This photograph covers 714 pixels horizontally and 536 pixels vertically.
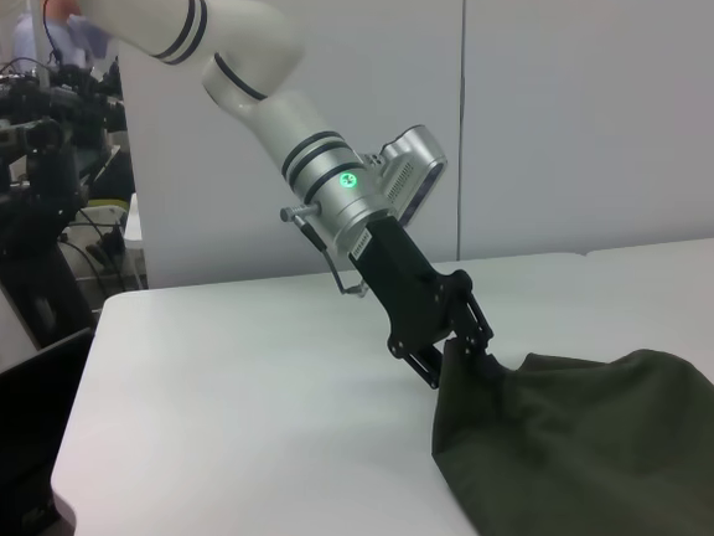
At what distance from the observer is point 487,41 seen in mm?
898

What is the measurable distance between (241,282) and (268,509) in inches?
18.18

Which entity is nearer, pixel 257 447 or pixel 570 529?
pixel 570 529

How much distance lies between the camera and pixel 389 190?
0.654 metres

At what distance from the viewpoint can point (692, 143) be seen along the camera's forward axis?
998 millimetres

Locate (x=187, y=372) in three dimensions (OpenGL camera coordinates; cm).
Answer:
(-15.5, -9.6, -69.0)

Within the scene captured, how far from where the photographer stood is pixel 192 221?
93.1 centimetres

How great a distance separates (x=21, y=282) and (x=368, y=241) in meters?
1.550

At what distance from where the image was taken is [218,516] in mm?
489

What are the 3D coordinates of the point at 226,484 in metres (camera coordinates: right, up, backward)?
(-0.091, -0.150, -0.523)

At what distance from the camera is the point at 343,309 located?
0.829 meters

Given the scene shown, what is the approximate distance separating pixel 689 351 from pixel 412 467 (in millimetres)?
320

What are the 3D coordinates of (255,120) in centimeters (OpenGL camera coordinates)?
(-8.2, 11.9, -61.0)

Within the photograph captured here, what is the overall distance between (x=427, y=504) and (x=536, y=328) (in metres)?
0.315

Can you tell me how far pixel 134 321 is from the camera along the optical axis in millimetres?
814

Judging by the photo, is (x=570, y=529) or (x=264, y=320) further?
(x=264, y=320)

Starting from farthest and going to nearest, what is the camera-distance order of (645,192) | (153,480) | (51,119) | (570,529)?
(51,119)
(645,192)
(153,480)
(570,529)

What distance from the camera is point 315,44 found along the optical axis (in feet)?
2.849

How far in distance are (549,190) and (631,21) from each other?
223 millimetres

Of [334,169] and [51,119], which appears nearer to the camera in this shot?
[334,169]

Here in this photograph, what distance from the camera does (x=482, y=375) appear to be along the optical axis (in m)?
0.577

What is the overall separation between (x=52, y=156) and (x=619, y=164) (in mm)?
1166

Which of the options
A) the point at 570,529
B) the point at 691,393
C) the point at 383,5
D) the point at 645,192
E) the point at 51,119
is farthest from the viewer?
the point at 51,119
